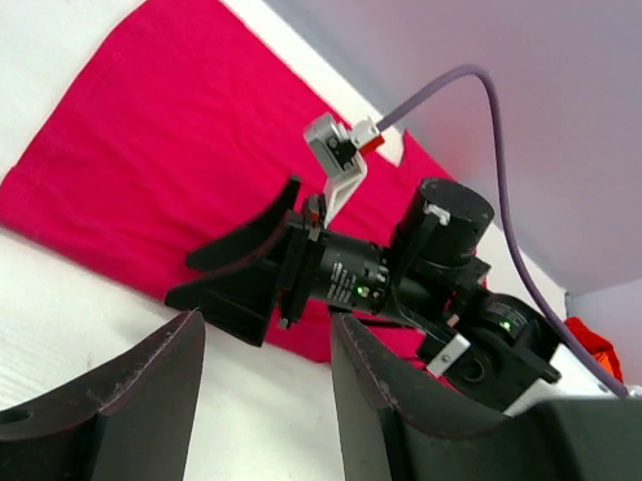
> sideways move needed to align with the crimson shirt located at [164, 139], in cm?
Left: 11.7 centimeters.
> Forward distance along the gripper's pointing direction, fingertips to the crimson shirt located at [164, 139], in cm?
33.3 centimeters.
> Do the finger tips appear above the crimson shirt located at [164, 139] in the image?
No.
